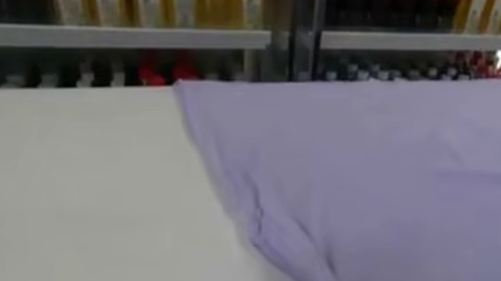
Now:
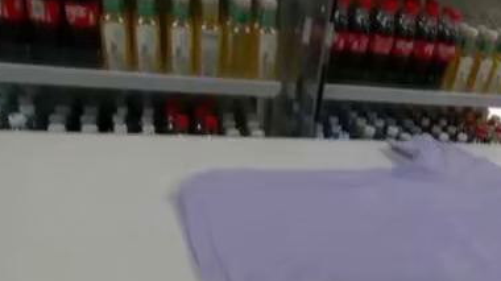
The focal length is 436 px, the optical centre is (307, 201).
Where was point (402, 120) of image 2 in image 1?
[408, 72]
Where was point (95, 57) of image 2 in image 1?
[44, 9]
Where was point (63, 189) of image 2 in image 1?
out of view
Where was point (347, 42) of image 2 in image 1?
out of view
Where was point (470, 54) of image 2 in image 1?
out of view
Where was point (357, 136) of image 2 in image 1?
hidden
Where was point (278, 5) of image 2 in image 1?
out of view
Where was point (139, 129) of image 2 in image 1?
hidden
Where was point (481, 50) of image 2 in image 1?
out of view
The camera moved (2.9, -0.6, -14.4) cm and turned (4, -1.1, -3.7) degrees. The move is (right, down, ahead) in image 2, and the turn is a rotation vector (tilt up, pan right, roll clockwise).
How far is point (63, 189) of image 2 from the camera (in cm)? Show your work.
In image 1: out of view, so can't triangulate
Estimated depth ≈ 46.3 cm
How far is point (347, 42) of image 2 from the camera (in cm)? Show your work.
In image 1: out of view, so can't triangulate
Estimated depth ≈ 117.1 cm
